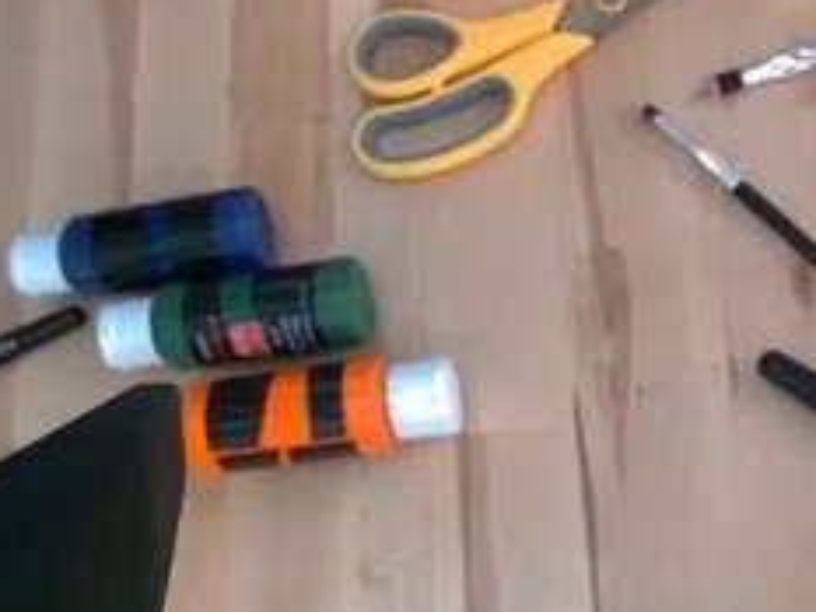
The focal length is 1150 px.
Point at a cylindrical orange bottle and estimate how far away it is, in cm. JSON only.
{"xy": [278, 417], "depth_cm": 39.8}
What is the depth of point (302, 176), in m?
0.461
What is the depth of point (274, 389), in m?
0.402
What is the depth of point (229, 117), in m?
0.477
